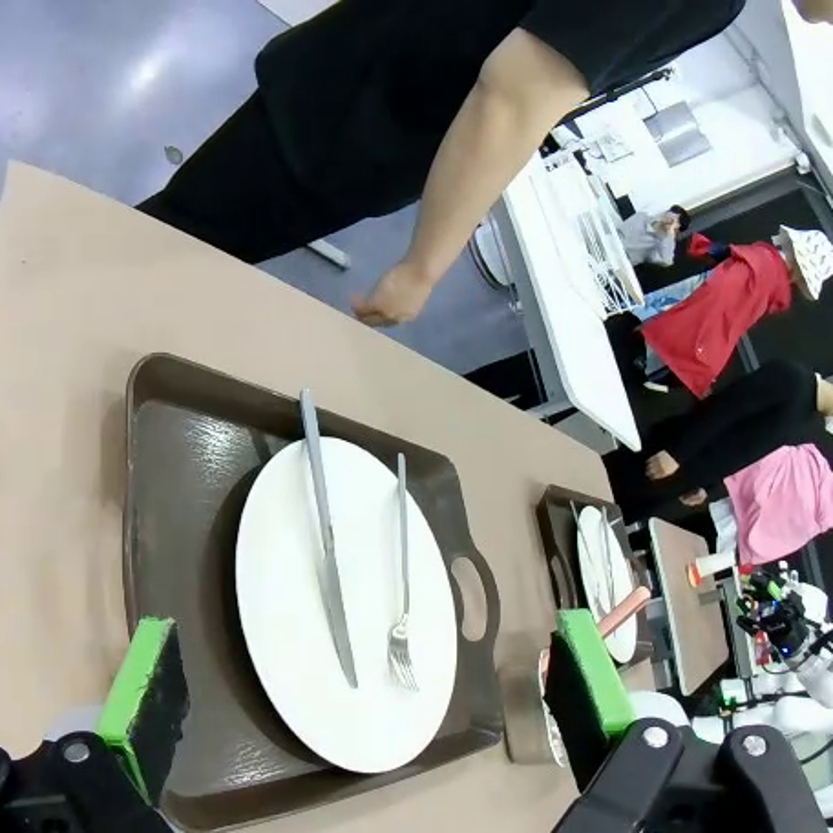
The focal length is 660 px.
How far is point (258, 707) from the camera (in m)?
0.397
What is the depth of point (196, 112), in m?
2.076
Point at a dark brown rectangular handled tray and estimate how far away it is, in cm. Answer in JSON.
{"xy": [179, 459], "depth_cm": 41.7}
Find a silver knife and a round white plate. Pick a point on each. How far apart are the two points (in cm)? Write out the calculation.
Silver knife: pixel (329, 548), depth: about 47.1 cm
Round white plate: pixel (276, 620), depth: about 41.5 cm
Difference across the image: about 5.0 cm
Depth difference = 47.1 - 41.5 = 5.6 cm
Distance = sqrt(difference across the image^2 + depth difference^2) = sqrt(5.0^2 + 5.6^2) = 7.5 cm
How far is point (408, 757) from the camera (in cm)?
45.9
